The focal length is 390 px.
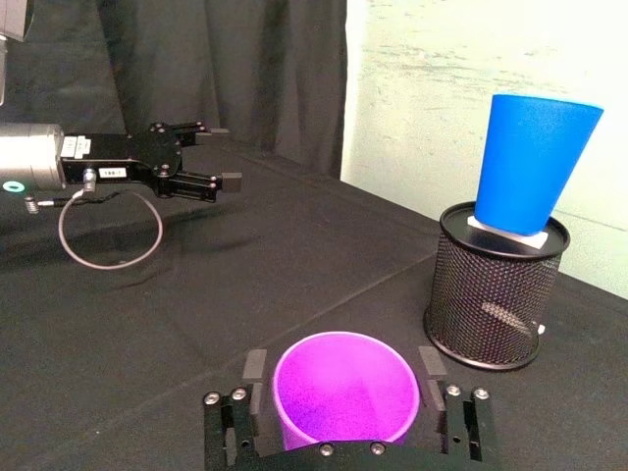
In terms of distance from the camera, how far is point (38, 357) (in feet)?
0.926

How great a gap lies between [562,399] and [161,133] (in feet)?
1.304

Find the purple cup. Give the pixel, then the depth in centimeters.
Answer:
(345, 388), 17.1 centimeters

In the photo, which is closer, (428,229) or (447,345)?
(447,345)

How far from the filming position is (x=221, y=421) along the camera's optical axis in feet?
0.423

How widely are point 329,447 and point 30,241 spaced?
18.42 inches

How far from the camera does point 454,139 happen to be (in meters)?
0.776

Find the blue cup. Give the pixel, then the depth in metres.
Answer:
(530, 162), 0.229 metres

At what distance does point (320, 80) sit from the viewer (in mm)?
890

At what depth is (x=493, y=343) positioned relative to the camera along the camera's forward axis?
27.0 cm

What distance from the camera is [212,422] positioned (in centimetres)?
12.9

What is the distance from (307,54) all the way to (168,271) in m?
0.661

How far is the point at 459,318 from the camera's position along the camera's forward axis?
0.903 ft

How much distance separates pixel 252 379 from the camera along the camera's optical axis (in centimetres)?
14.6

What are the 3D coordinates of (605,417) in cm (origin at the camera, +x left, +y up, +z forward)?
(-18.9, -11.7, 24.7)

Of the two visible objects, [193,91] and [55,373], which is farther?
[193,91]

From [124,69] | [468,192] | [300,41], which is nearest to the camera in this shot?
[124,69]

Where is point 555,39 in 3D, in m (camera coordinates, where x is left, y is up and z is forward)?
(-0.375, 0.304, 0.592)

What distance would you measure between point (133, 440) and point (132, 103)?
674 millimetres
